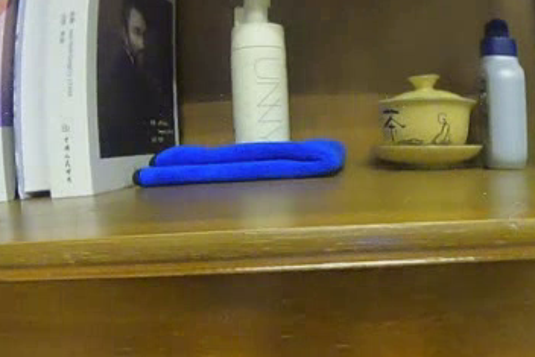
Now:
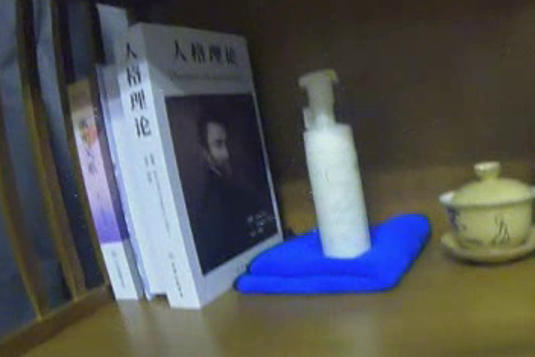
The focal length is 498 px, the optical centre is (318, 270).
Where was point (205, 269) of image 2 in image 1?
[104, 153]
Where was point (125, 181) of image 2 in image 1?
[26, 52]
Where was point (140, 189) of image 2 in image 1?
[46, 52]
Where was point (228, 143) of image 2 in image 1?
[146, 36]
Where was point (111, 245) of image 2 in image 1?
out of view
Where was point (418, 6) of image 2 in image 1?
out of view
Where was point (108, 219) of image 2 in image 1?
out of view
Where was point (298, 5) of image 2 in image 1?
out of view
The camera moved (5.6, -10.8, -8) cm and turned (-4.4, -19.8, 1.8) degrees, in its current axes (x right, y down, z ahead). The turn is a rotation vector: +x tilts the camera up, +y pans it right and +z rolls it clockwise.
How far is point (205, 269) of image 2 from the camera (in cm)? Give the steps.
Same point in image 1: (104, 153)
Lens distortion: too large to triangulate
Depth ≈ 40.0 cm
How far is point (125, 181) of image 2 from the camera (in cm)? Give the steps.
Same point in image 1: (26, 52)
Lens distortion: too large to triangulate
Depth ≈ 39.6 cm
